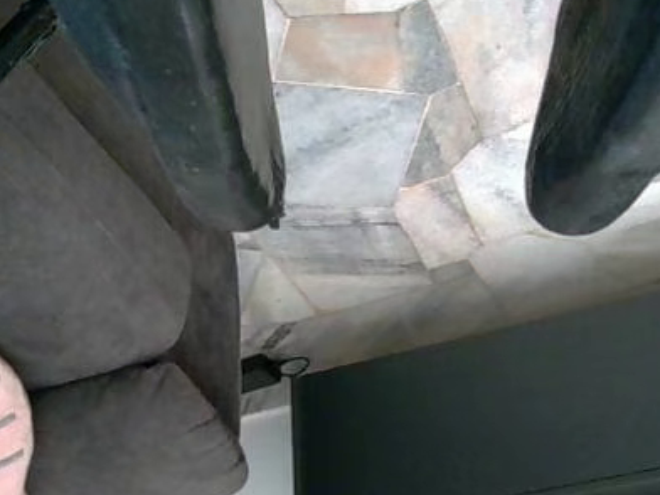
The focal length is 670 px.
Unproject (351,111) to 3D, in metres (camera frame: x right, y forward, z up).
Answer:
(0.034, 1.041, 0.208)

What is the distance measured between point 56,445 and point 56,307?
0.20 metres

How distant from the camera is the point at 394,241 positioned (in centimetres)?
130.3

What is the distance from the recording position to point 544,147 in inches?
3.63

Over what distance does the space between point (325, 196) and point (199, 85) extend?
3.696ft

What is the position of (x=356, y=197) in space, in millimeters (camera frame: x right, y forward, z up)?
(48, 1198, 89)

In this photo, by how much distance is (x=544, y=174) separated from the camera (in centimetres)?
9.4

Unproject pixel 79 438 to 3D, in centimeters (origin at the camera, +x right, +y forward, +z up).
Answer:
(-29.1, 80.8, -22.4)

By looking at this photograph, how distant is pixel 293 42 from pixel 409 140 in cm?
26.0

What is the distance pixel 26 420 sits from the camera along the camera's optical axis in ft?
2.48

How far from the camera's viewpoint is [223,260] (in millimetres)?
1038

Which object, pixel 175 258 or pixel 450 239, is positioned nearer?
pixel 175 258

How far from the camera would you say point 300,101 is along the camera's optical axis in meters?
1.02

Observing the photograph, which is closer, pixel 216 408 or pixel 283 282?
pixel 216 408

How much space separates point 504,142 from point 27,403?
2.589 feet

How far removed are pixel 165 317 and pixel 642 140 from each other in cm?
79.5

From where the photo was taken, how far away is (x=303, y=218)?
123.3 cm

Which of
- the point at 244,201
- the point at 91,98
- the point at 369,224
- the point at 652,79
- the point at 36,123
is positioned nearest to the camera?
the point at 652,79

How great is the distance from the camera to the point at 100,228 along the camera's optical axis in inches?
28.76

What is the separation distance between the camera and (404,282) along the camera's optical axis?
1412mm

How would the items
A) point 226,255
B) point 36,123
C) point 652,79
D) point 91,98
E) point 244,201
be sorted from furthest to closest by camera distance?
1. point 226,255
2. point 91,98
3. point 36,123
4. point 244,201
5. point 652,79

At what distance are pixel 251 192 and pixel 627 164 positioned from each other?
4.6 cm

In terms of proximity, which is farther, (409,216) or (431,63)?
(409,216)
